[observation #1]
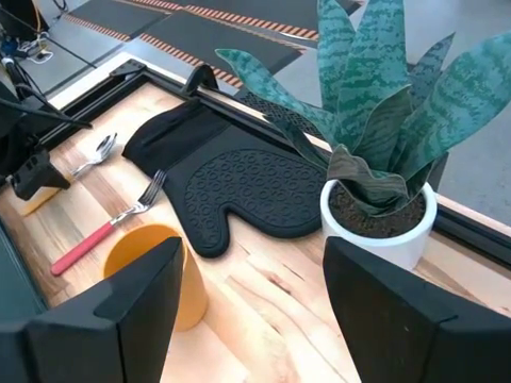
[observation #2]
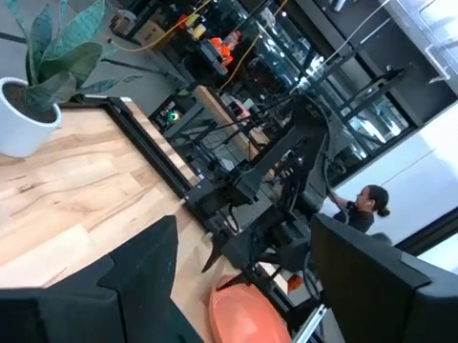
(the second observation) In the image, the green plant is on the left.
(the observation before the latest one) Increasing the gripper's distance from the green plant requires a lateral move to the left.
